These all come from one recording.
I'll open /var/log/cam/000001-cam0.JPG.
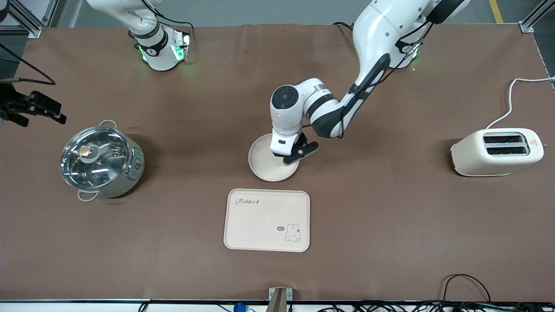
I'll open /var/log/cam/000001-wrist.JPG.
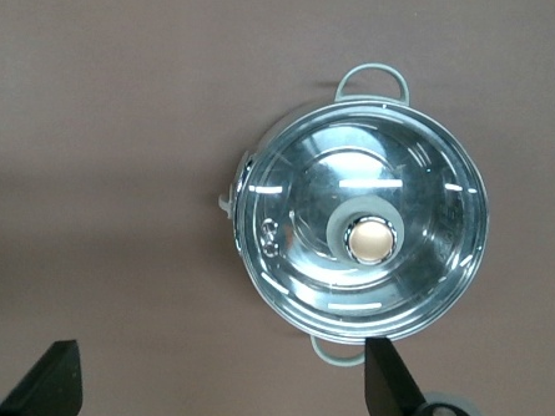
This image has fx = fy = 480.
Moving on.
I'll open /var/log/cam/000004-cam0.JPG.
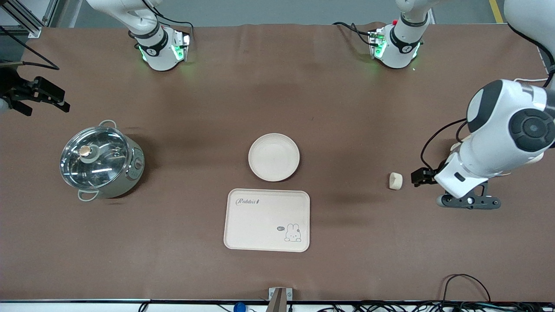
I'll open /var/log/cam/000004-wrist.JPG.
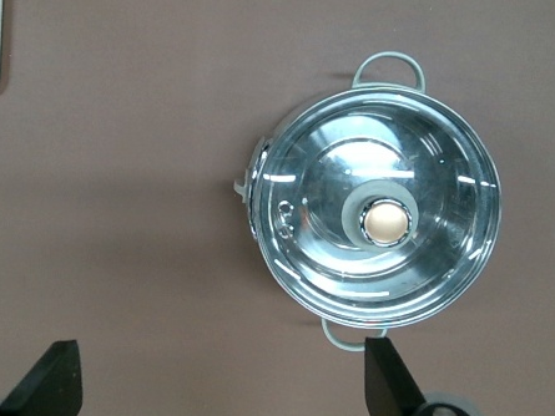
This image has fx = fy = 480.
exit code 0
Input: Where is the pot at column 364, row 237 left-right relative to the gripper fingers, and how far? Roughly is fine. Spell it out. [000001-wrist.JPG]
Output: Eleven centimetres right.
